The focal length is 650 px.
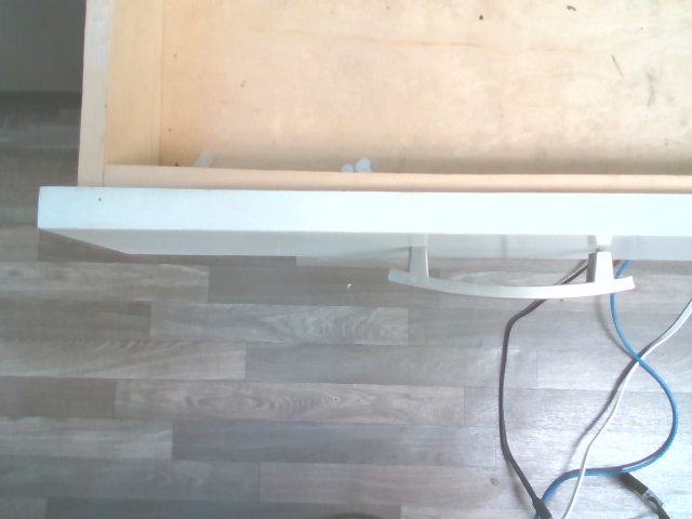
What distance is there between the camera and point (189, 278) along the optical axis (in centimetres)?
114.7

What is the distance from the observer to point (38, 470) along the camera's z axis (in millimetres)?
1124

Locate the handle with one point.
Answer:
(508, 292)

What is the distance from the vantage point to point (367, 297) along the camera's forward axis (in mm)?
1140

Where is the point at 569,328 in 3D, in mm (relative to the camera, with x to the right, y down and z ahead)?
(381, 128, 1132)

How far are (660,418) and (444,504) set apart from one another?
0.390 m

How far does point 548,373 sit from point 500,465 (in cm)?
17.6

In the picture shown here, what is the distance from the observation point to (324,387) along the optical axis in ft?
3.696

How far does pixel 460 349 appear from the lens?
1130 mm

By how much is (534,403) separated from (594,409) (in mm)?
100

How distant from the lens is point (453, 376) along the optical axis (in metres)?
1.126

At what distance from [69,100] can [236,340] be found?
1.683ft

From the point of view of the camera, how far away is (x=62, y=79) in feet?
3.629

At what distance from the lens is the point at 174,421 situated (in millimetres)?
1126

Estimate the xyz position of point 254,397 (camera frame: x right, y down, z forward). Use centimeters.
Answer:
(-15.9, 24.6, 112.7)
